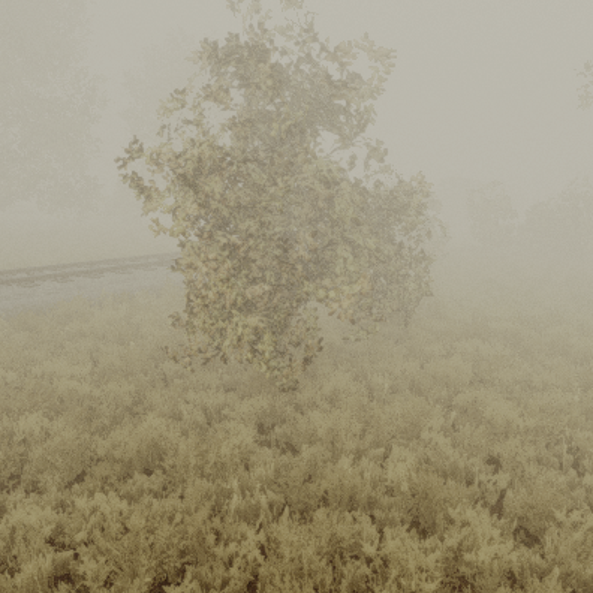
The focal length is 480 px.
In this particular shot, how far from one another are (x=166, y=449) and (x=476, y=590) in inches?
141

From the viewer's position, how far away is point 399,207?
11.7m

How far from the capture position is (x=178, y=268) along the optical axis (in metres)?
8.25

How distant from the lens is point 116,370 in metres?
9.05

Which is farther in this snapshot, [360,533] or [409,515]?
[409,515]

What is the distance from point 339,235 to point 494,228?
20682 millimetres

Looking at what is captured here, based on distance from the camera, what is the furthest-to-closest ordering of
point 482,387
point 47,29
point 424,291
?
point 47,29 → point 424,291 → point 482,387

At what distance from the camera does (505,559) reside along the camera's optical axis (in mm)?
4541

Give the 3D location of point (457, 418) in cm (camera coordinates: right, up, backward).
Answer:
(244, -181, -754)

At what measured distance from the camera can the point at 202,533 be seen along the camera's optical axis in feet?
15.5

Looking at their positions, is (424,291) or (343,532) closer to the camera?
(343,532)

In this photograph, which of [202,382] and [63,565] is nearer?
[63,565]

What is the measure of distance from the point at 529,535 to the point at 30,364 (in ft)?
27.4

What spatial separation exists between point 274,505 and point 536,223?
26892 mm

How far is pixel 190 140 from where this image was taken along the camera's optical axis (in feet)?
22.4

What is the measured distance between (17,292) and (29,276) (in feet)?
3.49

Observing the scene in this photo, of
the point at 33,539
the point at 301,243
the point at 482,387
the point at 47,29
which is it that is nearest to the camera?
the point at 33,539

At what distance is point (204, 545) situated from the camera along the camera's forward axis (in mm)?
4824

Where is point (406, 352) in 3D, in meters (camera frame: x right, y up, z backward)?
(2.32, -1.13, -10.35)

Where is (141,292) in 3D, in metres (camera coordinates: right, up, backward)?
(-4.60, 0.17, -14.22)

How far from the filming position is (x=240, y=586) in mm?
4467

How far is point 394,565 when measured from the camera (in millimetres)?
4357

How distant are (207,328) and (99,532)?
3372mm
